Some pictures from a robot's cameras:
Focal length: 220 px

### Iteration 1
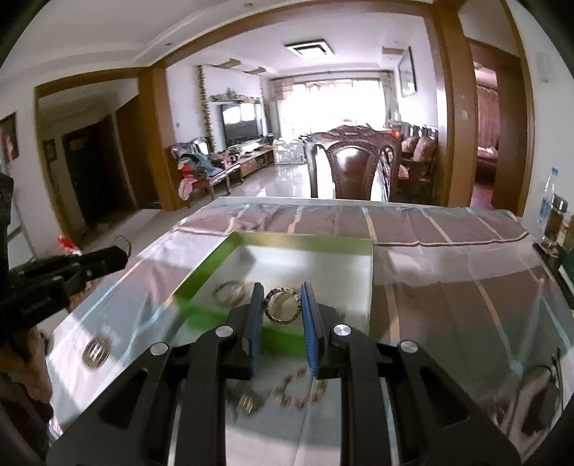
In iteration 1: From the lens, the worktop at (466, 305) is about 0.27 meters away.

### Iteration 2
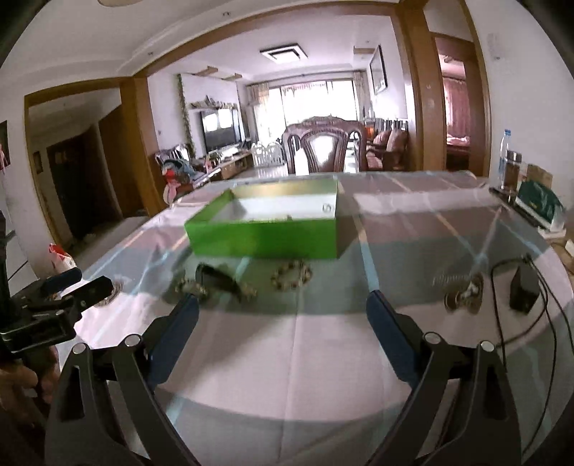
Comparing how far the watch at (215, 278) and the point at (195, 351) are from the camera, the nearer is the point at (195, 351).
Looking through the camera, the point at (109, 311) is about 0.28 meters away.
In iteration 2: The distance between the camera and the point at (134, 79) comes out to 2.08 meters.
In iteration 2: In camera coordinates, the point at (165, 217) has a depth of 0.66 meters.
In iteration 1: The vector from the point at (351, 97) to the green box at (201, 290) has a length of 5.93 meters.
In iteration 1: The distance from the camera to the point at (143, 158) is 3.03 meters.
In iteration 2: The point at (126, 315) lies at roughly 0.27 meters from the camera.
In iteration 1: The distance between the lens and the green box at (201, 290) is 0.36 meters.
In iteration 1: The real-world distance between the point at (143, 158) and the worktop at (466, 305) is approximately 4.09 meters.
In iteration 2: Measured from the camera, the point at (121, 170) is 3.02 meters away.
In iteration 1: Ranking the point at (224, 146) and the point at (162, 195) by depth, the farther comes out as the point at (224, 146).
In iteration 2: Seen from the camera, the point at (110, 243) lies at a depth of 2.53 meters.
